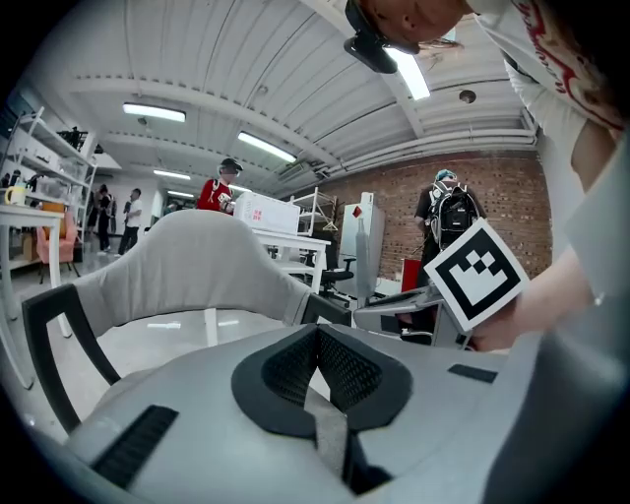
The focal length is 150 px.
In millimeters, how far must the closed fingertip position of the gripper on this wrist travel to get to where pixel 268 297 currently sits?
291

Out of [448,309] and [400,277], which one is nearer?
[448,309]

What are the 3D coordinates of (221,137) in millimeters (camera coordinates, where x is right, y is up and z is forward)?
(-2117, 2553, 2526)

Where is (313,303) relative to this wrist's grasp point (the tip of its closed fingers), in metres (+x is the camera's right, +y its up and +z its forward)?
(-0.013, -0.062, 0.199)

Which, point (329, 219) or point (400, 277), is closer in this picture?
point (400, 277)

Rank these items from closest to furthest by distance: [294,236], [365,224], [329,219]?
[294,236] < [365,224] < [329,219]

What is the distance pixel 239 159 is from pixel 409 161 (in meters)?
4.239

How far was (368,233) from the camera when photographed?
2146 mm

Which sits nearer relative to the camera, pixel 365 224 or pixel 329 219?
pixel 365 224

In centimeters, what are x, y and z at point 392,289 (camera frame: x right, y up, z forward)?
(137.5, -71.6, 245.0)

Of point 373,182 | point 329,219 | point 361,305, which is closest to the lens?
point 361,305

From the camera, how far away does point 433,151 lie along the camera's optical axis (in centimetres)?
181.6

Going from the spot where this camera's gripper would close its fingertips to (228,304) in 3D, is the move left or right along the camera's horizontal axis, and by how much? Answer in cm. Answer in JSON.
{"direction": "left", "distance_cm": 24.5}

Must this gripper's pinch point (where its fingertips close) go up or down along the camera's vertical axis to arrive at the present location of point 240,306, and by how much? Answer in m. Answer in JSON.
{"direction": "down", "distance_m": 0.102}

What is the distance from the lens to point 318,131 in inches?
94.50

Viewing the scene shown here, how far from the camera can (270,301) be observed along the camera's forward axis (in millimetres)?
359

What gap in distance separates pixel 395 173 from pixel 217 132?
379.4 centimetres

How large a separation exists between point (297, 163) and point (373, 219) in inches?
102.29

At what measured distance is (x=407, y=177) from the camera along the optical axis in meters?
2.263

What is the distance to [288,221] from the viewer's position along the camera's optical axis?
111.5 centimetres

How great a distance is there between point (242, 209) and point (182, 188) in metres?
6.658

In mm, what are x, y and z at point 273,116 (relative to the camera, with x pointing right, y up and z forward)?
(-757, 2376, 2046)

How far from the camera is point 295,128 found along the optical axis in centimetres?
234.9

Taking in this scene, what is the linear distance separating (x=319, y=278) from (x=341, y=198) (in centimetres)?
266.8

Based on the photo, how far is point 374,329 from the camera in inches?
6.20

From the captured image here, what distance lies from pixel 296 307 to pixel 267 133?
11.430 feet

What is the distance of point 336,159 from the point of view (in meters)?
3.206
